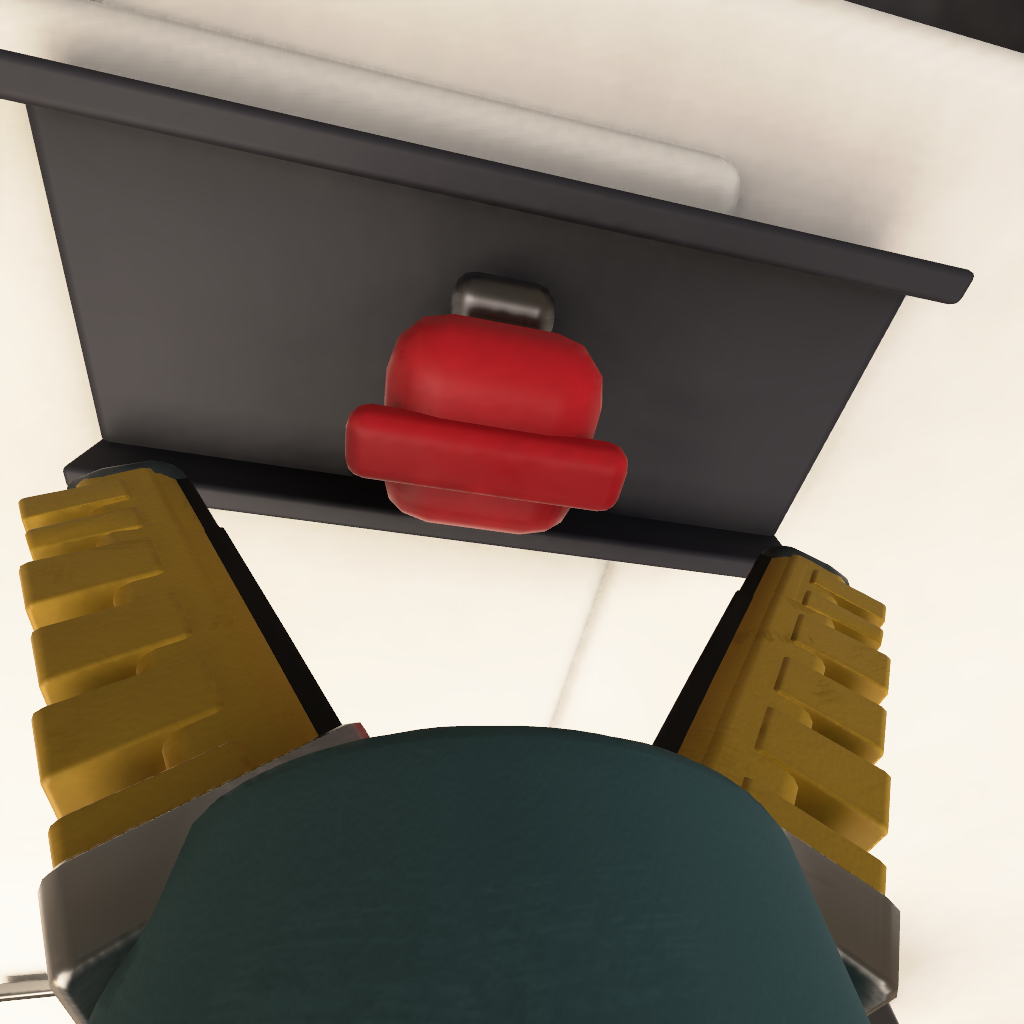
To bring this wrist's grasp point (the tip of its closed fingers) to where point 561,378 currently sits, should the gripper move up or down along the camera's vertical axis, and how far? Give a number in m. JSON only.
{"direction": "up", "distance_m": 0.036}

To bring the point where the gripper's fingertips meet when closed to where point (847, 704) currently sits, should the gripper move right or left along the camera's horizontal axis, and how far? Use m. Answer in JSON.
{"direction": "right", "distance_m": 0.054}

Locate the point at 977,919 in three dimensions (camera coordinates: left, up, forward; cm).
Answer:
(-37.3, -32.7, 43.7)

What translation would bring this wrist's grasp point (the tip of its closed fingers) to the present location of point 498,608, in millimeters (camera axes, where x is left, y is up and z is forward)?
(-1, -27, 99)

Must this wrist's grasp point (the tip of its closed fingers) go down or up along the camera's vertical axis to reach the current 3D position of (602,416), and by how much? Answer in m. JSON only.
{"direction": "up", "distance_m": 0.040}

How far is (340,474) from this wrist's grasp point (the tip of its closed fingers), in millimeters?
74

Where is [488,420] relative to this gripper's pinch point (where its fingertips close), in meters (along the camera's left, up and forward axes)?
(-0.001, 0.029, -0.015)

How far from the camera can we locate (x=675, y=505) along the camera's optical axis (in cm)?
18.1

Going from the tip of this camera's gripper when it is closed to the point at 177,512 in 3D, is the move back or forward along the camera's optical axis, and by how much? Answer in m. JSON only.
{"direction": "back", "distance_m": 0.030}

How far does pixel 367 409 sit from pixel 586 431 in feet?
0.14

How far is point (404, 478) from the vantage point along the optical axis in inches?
4.09

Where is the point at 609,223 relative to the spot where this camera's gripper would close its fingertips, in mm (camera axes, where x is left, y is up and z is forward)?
(-27, 75, 2)

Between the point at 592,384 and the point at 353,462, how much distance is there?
0.157ft

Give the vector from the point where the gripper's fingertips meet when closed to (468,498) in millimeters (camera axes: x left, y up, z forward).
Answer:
(3, 14, -5)

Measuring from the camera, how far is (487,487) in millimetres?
105

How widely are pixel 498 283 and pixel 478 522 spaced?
0.05m

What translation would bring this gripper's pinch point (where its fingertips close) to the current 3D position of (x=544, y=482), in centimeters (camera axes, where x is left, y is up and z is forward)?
(-1.2, 1.7, -1.2)

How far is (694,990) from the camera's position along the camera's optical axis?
3.2 cm

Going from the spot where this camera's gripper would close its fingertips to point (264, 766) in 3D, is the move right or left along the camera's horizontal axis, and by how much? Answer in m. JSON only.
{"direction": "left", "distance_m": 0.018}

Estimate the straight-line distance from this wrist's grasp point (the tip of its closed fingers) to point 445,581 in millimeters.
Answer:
94
